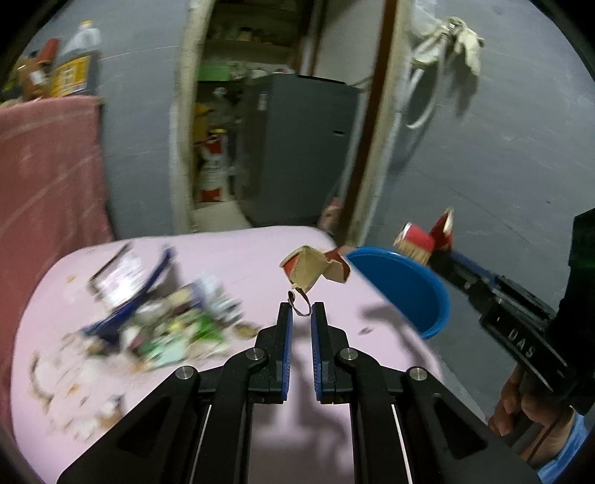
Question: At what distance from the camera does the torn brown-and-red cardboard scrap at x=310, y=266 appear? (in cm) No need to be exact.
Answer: 14 centimetres

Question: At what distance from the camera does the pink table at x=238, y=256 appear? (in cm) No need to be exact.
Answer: 28 centimetres

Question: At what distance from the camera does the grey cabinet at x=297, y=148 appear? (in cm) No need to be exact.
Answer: 103 centimetres

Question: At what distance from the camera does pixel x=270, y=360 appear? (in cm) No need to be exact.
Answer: 7 centimetres

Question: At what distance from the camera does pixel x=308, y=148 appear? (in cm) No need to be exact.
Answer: 105 centimetres

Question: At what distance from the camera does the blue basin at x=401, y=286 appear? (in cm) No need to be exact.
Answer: 51 centimetres

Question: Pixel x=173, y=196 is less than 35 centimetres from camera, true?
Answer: no

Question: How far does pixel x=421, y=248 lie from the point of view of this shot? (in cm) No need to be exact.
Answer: 15 centimetres

